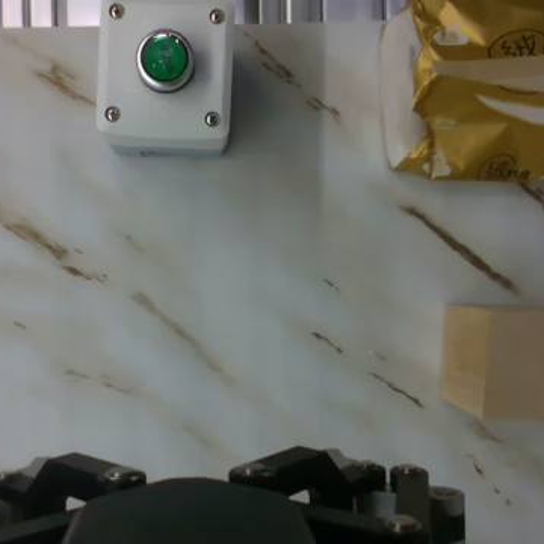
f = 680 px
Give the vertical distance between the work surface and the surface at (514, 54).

Its height is 6.7 centimetres.

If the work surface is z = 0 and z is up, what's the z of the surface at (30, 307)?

Its height is 0.0 centimetres.

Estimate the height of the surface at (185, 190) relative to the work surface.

Its height is 0.0 centimetres.

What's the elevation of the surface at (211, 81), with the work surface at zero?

Its height is 7.3 centimetres.

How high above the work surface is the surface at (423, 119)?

Its height is 3.9 centimetres.

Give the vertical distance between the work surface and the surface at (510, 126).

Its height is 4.3 centimetres.

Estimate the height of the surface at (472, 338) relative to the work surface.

It's 4.0 centimetres up.

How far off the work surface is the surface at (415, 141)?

Its height is 3.0 centimetres.

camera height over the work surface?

The camera is at 42.4 centimetres.

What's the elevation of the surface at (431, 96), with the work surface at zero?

Its height is 4.8 centimetres.

